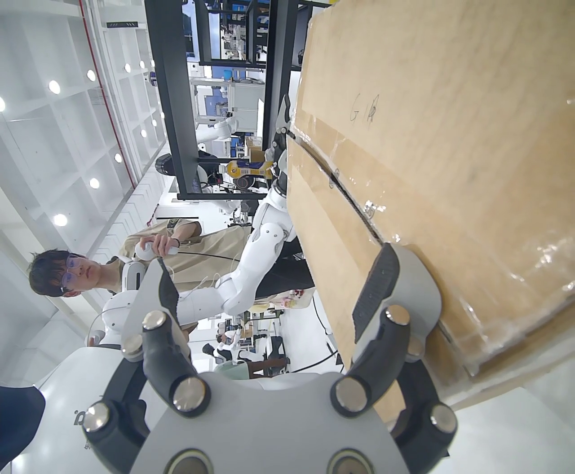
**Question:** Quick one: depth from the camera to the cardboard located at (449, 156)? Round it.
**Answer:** 8 centimeters.

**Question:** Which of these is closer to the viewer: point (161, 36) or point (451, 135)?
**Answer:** Point (451, 135).

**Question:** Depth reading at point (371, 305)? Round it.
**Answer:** 9 centimeters.

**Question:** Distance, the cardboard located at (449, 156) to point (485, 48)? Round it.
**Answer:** 4 centimeters.

